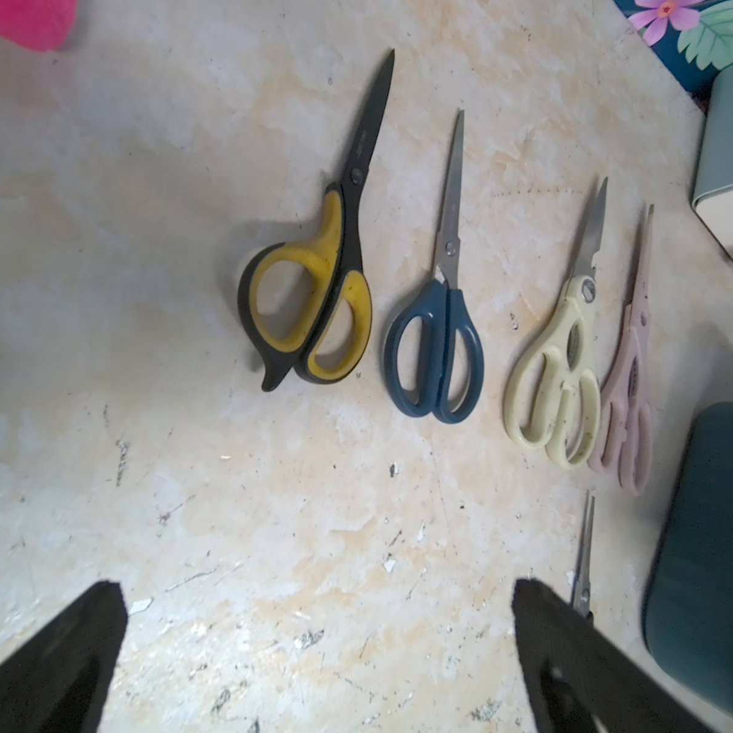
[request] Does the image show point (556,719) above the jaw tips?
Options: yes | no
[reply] no
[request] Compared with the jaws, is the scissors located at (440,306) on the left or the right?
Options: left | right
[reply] right
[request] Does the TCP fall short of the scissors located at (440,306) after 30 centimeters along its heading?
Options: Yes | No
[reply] No
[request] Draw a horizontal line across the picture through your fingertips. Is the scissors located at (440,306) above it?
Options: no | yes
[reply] yes
